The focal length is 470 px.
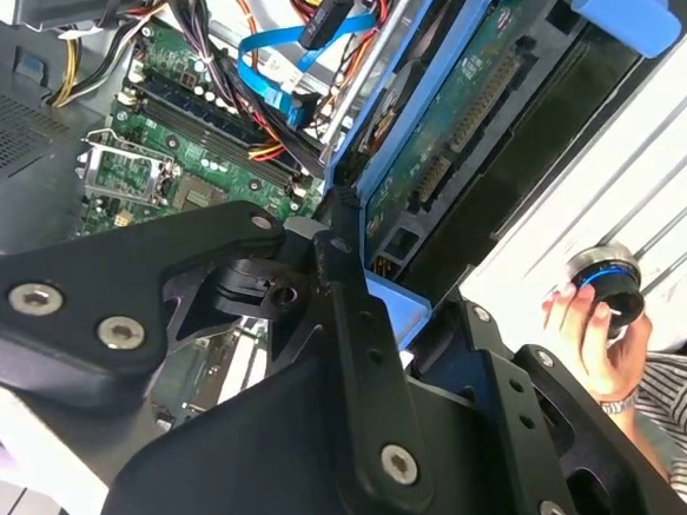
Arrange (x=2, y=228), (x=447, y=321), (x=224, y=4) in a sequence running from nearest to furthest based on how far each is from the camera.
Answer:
(x=447, y=321) → (x=2, y=228) → (x=224, y=4)

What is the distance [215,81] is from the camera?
0.991 ft

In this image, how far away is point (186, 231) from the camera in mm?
94

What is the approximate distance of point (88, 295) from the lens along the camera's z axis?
6.9cm

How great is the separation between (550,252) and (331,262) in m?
0.394

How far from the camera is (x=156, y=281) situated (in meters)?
0.078

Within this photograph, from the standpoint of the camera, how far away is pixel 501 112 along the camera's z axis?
4.25 inches

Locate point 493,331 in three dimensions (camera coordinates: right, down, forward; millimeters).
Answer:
(38, 19, 117)

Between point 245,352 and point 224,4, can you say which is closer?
point 224,4

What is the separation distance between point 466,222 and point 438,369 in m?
0.038

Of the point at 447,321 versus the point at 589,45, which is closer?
the point at 589,45

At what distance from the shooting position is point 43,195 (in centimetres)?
34.8

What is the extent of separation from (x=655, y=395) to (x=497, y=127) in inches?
31.55

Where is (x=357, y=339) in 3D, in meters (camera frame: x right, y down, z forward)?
(0.003, 0.014, 0.082)

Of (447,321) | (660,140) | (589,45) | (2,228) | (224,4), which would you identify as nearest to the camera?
(589,45)

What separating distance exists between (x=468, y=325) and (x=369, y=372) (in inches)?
1.84

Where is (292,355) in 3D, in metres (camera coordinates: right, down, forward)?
(-0.011, 0.021, 0.101)

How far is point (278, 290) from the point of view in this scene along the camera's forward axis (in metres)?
0.108

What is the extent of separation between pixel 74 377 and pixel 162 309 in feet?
0.053

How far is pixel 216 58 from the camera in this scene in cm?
29.6

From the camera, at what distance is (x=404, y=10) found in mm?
210

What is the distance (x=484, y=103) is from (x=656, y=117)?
14.02 inches

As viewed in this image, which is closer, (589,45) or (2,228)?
(589,45)
